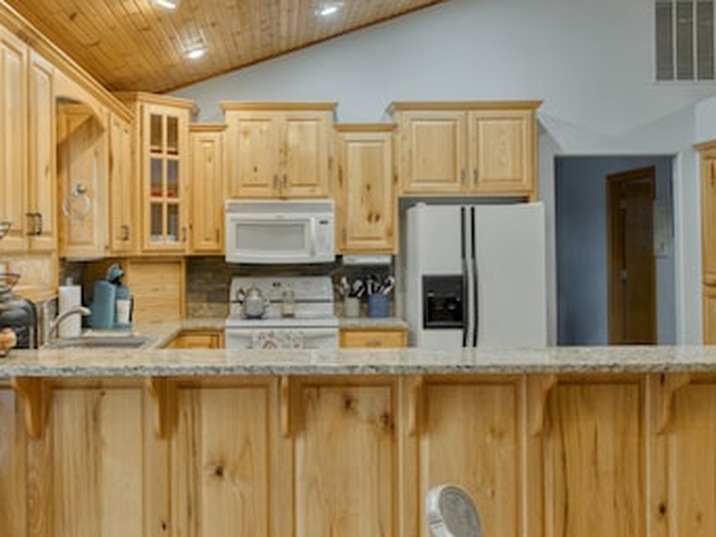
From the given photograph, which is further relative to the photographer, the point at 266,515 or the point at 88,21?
the point at 88,21

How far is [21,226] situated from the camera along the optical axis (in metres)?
2.74

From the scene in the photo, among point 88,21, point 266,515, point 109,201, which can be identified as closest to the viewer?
point 266,515

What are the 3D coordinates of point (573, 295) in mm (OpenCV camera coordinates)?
(2205, 276, 7834)

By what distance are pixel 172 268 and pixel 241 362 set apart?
117 inches

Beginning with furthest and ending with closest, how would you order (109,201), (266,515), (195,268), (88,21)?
(195,268), (109,201), (88,21), (266,515)

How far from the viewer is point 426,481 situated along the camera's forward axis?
2485 mm

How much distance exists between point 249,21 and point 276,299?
196cm

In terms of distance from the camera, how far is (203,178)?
4.96 meters

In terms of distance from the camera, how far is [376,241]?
16.6 feet

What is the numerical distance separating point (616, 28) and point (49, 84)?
4373 millimetres

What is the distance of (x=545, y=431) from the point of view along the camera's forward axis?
98.9 inches

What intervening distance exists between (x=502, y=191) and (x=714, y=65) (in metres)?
2.10

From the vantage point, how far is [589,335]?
7659 mm

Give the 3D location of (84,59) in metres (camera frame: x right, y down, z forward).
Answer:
(-1.59, -1.21, 4.10)

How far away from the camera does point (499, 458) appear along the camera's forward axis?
251 cm

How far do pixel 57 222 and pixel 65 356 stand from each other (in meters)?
1.43

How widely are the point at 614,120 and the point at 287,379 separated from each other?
4.26 meters

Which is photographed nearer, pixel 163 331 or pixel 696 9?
pixel 163 331

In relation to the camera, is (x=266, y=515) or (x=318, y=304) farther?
(x=318, y=304)

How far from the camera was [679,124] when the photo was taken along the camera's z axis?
19.0 ft

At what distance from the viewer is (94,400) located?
2.41 meters

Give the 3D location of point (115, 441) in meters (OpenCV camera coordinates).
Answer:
(-0.82, 0.58, 2.42)
